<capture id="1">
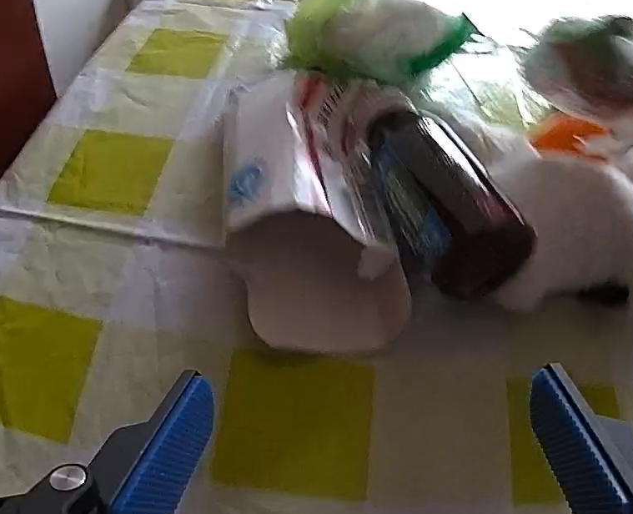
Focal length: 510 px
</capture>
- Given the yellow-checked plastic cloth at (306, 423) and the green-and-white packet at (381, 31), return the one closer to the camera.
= yellow-checked plastic cloth
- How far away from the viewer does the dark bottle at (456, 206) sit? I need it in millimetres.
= 178
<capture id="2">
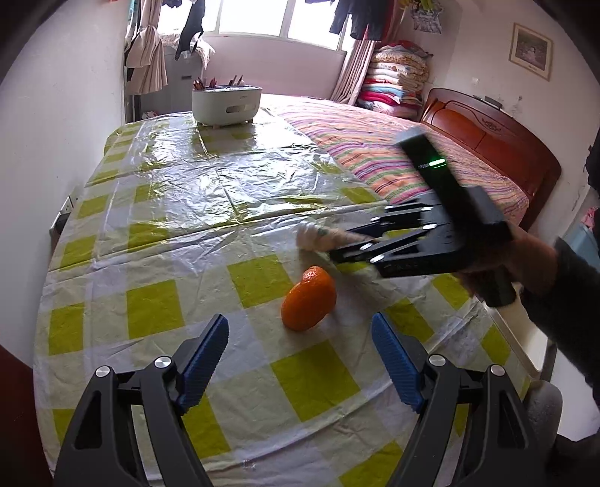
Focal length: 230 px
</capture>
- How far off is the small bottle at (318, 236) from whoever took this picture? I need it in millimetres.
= 242
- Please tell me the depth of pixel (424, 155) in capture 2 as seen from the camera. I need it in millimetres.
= 131
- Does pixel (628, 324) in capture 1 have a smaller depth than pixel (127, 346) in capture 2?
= Nope
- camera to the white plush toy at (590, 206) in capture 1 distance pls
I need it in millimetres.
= 201
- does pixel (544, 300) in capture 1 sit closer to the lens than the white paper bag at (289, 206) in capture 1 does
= Nope
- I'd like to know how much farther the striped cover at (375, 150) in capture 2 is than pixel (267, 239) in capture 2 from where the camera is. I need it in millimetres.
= 337
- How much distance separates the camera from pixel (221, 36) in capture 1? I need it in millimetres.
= 324
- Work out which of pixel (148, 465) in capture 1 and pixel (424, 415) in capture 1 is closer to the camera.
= pixel (148, 465) in capture 1
